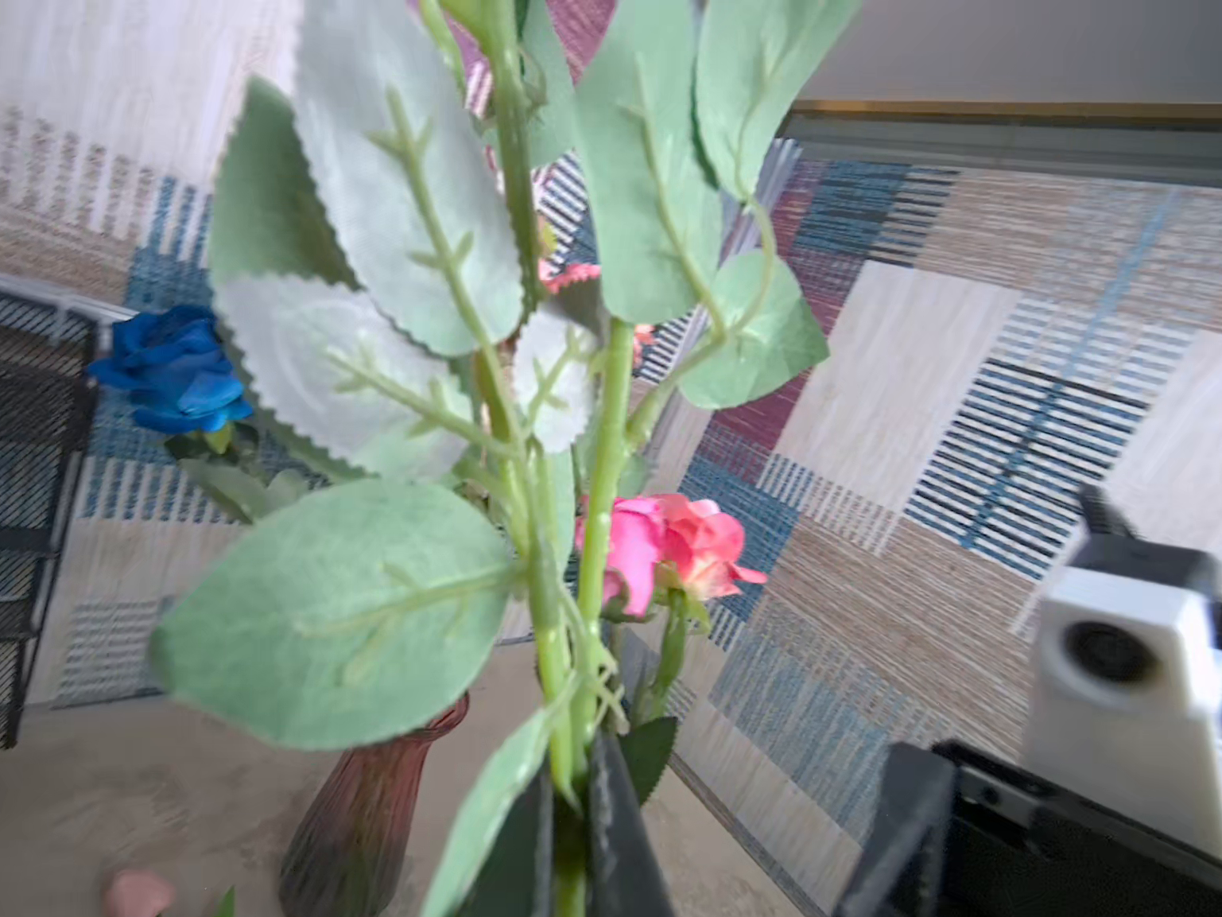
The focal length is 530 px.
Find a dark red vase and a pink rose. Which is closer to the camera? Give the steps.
Dark red vase: at (340, 869), depth ≈ 44.3 cm
Pink rose: at (706, 534), depth ≈ 30.5 cm
Comparison: 30.5 < 44.3
Closer: pink rose
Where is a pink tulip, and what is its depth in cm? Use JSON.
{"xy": [139, 896], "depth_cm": 41.8}
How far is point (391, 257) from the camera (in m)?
0.07
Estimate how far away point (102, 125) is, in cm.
38.0
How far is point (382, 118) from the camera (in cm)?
7.0
